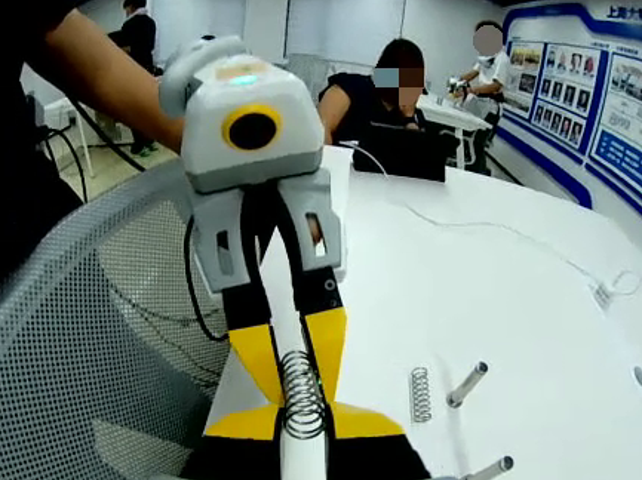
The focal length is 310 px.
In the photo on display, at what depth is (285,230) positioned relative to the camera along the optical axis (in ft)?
0.587

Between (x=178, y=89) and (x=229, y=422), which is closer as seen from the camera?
(x=229, y=422)

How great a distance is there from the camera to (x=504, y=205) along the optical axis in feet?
2.162

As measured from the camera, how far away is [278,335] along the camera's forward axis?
297 millimetres

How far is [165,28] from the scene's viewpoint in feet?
12.439

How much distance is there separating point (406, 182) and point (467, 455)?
56.9 cm

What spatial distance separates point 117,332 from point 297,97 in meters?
0.227

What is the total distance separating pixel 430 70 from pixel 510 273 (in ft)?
15.005

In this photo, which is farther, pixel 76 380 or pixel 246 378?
pixel 246 378

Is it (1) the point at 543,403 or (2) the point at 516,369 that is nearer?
(1) the point at 543,403

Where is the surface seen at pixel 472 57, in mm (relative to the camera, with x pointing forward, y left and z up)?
(3718, -2295, 2785)

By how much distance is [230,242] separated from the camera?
0.161 meters

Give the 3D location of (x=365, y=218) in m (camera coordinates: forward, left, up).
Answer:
(0.512, -0.073, 0.036)

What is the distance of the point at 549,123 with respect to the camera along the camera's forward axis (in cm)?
257.7

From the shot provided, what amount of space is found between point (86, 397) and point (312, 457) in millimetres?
185

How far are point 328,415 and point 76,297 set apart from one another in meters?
0.204

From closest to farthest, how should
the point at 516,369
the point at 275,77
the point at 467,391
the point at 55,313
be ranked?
the point at 275,77 → the point at 55,313 → the point at 467,391 → the point at 516,369

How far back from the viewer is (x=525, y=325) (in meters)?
0.337

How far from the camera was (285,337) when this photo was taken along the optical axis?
297 mm

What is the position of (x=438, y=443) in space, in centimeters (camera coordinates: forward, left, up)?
(21.1, -10.3, -17.1)

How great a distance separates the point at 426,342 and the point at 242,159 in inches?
10.40

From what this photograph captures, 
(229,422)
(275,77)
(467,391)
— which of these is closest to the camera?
(229,422)

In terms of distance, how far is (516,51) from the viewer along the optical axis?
9.993ft
